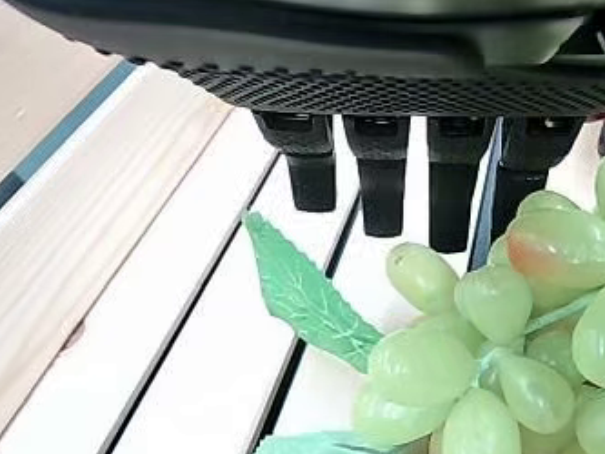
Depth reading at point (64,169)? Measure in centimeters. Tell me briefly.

Roughly 32 cm.

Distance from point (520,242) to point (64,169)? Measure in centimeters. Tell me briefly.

Estimated: 26 cm.

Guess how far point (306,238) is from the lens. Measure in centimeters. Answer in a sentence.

The depth is 27 cm.

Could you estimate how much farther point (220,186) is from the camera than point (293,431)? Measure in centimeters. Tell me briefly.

Something like 14 cm.

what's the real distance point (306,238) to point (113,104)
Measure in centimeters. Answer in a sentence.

The distance is about 15 cm.

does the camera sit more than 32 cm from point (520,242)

no

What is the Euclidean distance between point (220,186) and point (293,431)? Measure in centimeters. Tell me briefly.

Just about 18 cm.

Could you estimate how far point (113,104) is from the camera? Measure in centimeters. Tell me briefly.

About 35 cm from the camera.

